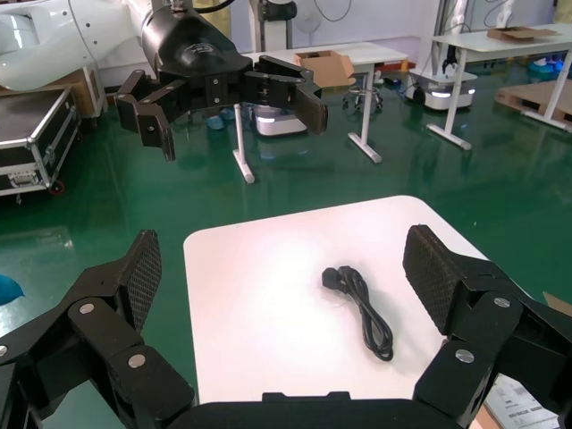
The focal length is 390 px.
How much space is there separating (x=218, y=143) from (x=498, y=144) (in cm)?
238.8

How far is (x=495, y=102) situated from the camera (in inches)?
170.27

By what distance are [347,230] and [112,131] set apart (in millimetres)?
3573

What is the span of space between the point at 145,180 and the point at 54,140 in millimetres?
721

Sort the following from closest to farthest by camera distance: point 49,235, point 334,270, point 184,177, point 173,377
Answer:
point 173,377, point 334,270, point 49,235, point 184,177

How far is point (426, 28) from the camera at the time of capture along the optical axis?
4.167 metres

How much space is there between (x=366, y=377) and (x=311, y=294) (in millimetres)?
188

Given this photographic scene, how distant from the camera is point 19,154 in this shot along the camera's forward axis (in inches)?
93.74

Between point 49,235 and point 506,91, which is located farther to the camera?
point 506,91

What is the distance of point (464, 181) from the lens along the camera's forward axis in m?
2.867

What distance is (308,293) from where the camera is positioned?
0.734 m

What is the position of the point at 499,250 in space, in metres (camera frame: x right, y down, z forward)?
(1.154, 0.198, 2.201)

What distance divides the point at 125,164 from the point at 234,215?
4.269 feet

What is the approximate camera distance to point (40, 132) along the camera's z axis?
8.289ft

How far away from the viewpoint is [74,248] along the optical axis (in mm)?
2238

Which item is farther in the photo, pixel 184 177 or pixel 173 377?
pixel 184 177

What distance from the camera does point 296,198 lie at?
268.6 cm

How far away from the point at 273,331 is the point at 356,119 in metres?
3.541

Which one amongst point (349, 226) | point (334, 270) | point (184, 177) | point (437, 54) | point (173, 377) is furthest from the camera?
point (437, 54)

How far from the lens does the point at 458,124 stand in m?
3.807

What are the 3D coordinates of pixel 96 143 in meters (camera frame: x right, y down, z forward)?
(-1.802, -0.677, 3.581)

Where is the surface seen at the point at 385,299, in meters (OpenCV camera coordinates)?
(0.179, 0.155, 0.720)

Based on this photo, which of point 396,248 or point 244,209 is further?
point 244,209
